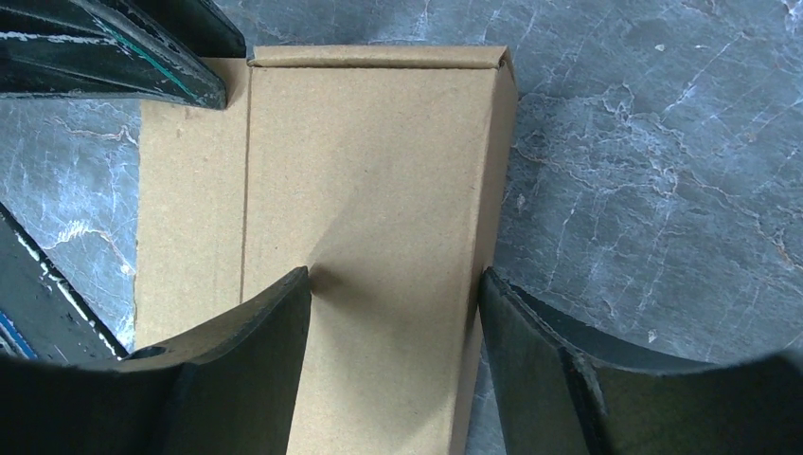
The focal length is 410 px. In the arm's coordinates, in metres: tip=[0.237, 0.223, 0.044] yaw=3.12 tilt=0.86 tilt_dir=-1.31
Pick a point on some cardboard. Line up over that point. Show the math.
Cardboard: at (347, 182)
Where the gripper would land: (395, 274)
Error right in the picture ≈ -0.014 m
Error up in the picture ≈ 0.034 m
Picture right, in the arm's axes = (cos(yaw), sin(yaw)) = (cos(3.12), sin(3.12)) = (-1.000, 0.022)
Picture up, in the arm's axes = (-sin(yaw), cos(yaw)) = (-0.022, -1.000)
Move = error right · picture right + error up · picture up = -0.014 · (-1.000, 0.022) + 0.034 · (-0.022, -1.000) = (0.013, -0.034) m
Goal = tip + move = (0.237, 0.223) + (0.013, -0.034) = (0.250, 0.189) m
Length of the move = √(0.013² + (-0.034)²) = 0.036 m
Lined up before the move (within 0.02 m)? 0.036 ≥ 0.02, so no
